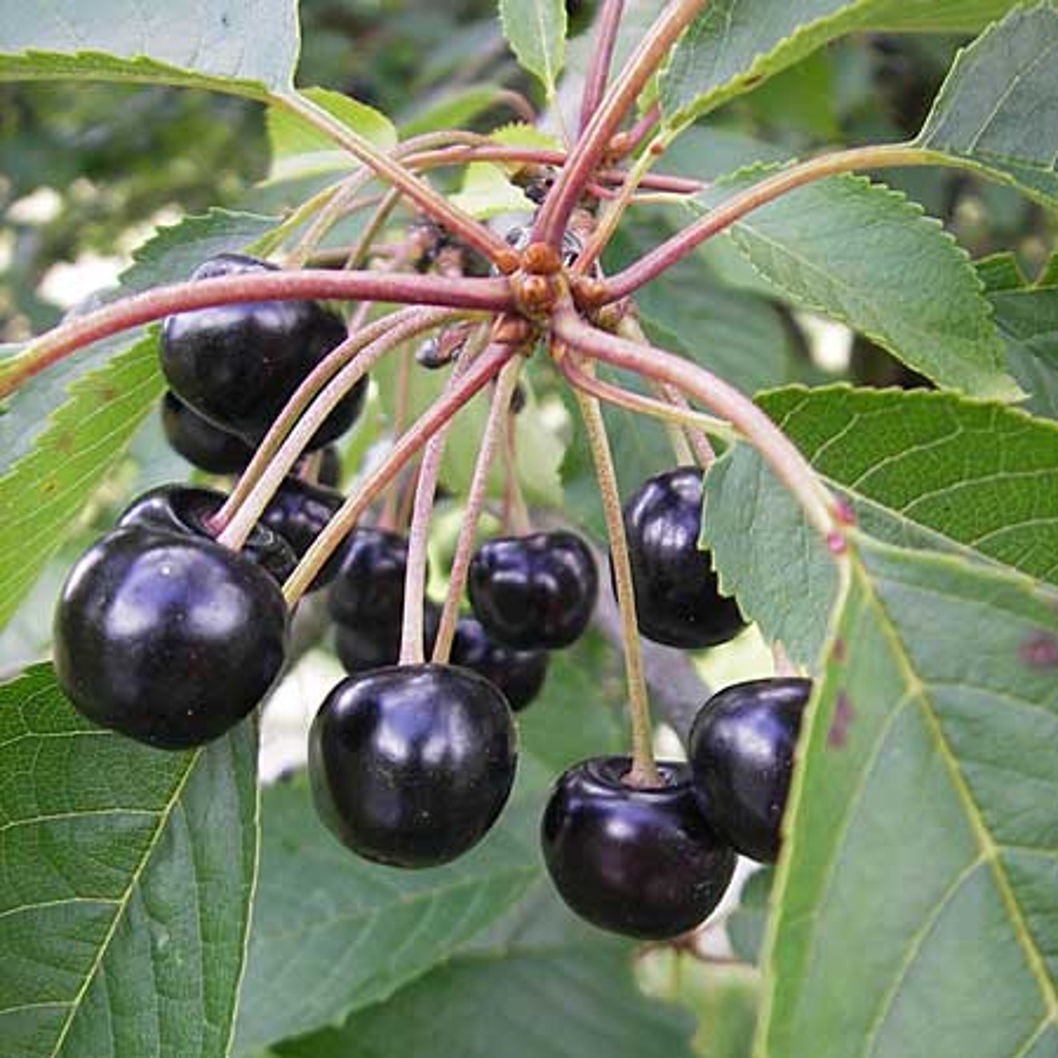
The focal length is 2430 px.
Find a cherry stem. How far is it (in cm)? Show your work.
Location: (621, 591)
Edge pixels: (560, 351), (650, 784)
Size in pixels = √((650 - 560)² + (784 - 351)²) = 442 px
True size ≈ 4.1 cm
Depth = focal length × true size / size in pixels = 2430 × 4.1 / 442 = 22.5 cm
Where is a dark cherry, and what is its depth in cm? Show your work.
Location: (168, 635)
Edge pixels: (55, 621), (285, 652)
Size in pixels = √((285 - 55)² + (652 - 621)²) = 232 px
True size ≈ 1.9 cm
Depth = focal length × true size / size in pixels = 2430 × 1.9 / 232 = 19.9 cm
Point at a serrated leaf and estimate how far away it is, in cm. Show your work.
Location: (875, 276)
Edge pixels: (722, 182), (1019, 393)
Size in pixels = √((1019 - 722)² + (393 - 182)²) = 364 px
True size ≈ 3.5 cm
Depth = focal length × true size / size in pixels = 2430 × 3.5 / 364 = 23.4 cm
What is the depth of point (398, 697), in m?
0.21
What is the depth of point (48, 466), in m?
0.23
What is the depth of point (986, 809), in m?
0.17
